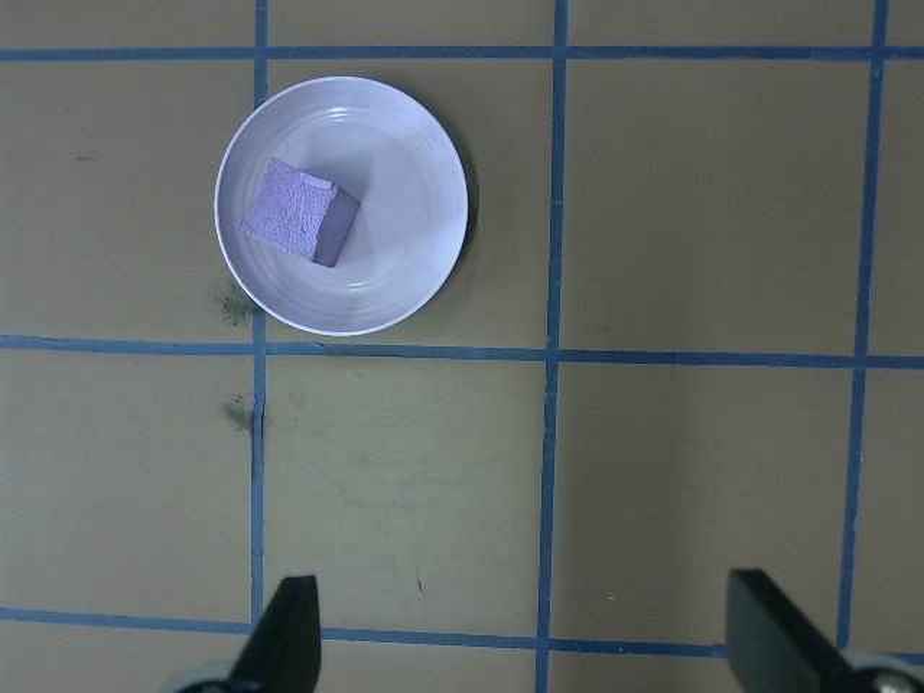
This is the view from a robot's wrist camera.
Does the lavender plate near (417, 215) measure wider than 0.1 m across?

Yes.

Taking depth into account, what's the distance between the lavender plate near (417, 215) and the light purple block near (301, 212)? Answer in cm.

9.7 cm.

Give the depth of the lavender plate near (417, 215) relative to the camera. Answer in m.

0.533 m.

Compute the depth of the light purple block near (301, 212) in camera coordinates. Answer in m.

0.477 m.

